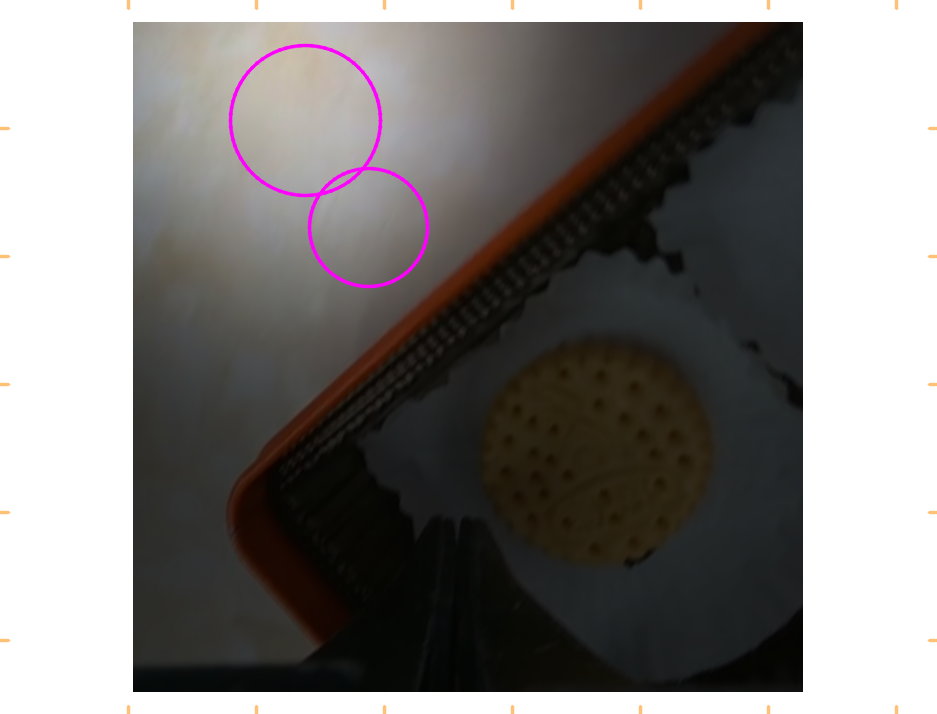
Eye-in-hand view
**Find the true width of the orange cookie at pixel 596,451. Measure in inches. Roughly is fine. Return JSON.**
{"estimate_in": 2}

